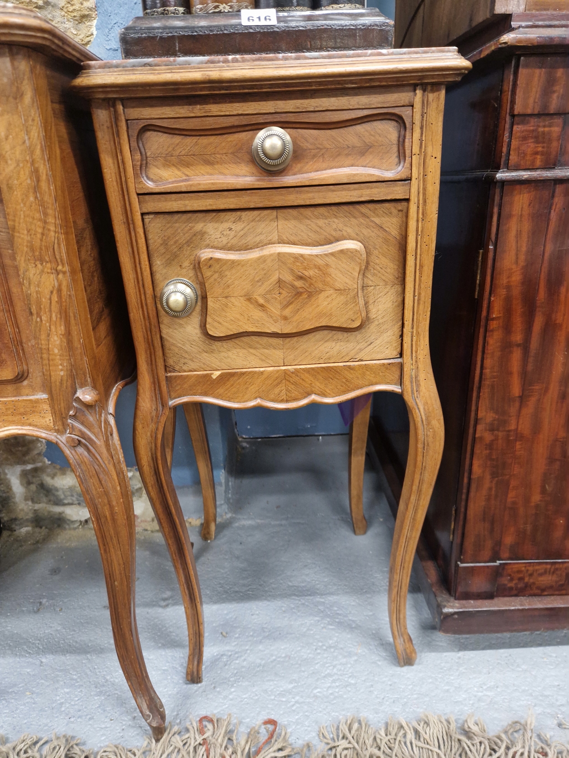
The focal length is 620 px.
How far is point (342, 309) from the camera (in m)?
0.76
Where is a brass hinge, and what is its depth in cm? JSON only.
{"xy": [479, 273], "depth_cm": 83.3}
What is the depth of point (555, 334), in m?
0.85
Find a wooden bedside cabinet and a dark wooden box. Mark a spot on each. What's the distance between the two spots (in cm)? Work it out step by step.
Wooden bedside cabinet: at (279, 248), depth ≈ 72.7 cm
Dark wooden box: at (256, 38), depth ≈ 71.6 cm
Difference in the image plane ≈ 24.1 cm
Depth difference = 72.7 - 71.6 = 1.1 cm
Distance = sqrt(difference in the image plane^2 + depth difference^2) = sqrt(24.1^2 + 1.1^2) = 24.1 cm
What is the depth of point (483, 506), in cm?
93.2
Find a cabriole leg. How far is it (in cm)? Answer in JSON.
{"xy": [112, 536], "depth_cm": 77.6}
